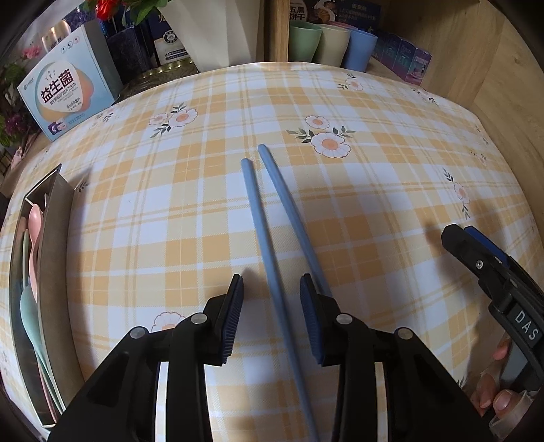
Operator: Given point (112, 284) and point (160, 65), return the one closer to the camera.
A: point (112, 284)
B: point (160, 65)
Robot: A
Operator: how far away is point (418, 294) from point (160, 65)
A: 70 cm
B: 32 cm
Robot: A
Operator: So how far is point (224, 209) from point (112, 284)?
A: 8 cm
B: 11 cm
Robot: B
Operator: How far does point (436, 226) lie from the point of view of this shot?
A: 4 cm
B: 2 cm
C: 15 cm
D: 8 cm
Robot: C
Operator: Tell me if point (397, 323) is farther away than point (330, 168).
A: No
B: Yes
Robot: A
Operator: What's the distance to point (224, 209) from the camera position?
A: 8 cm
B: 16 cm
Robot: B
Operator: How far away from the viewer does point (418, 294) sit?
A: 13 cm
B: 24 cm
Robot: A
